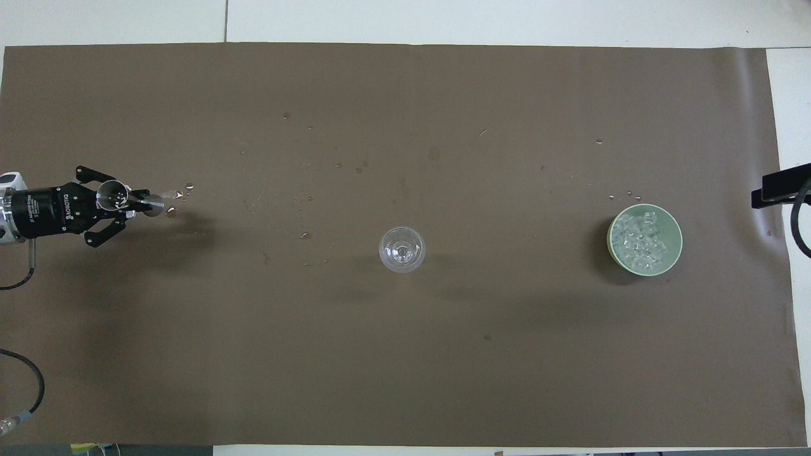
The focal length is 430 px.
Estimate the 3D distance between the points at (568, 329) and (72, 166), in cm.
103.9
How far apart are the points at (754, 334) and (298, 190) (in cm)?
93.6
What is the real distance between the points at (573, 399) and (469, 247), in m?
0.34
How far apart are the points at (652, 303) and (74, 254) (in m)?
1.13
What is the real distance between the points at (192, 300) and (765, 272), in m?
1.11
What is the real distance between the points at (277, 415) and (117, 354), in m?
0.33
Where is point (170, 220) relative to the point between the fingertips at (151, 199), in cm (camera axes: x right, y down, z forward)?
-3.2, 3.4, 11.8
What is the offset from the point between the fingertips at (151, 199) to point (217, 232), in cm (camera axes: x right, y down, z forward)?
6.2, 5.8, 11.7
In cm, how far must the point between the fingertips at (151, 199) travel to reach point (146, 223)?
14.8
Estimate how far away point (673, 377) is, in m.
0.82
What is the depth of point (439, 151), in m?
0.88
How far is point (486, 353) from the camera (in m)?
0.83
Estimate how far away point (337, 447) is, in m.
0.81
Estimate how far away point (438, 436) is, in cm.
81.3
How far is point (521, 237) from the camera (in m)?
0.85
